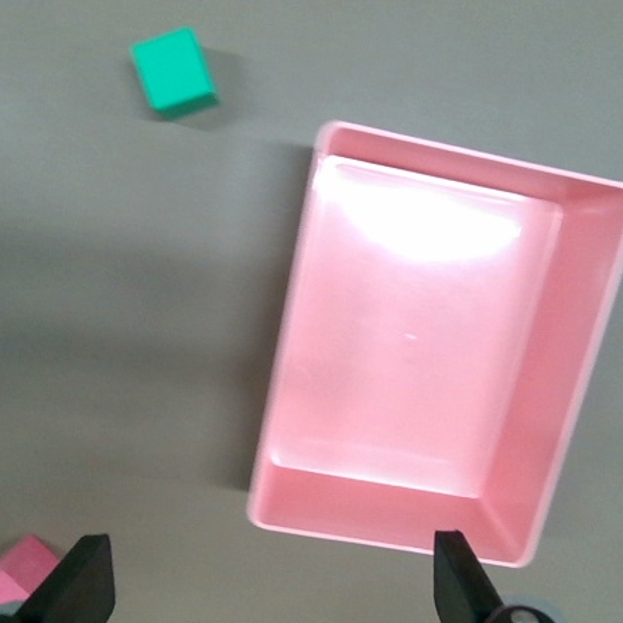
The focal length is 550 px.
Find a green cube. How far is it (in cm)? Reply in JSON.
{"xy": [175, 81], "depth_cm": 42.0}
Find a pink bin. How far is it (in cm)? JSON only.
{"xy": [455, 276], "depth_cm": 50.4}
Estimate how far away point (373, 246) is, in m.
0.496
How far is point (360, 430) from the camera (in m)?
0.536
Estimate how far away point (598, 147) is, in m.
0.483
